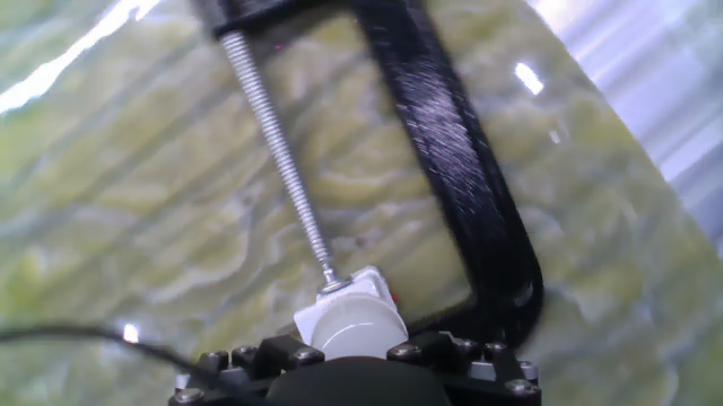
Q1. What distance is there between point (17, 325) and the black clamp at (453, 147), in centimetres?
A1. 32.2 cm.

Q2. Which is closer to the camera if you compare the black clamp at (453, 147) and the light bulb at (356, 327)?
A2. The light bulb.

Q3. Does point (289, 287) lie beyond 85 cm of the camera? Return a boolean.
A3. False

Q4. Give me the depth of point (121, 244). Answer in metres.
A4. 0.351 m.

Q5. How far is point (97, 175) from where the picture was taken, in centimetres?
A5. 35.1 cm.

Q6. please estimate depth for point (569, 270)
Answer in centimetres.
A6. 33.8 cm.

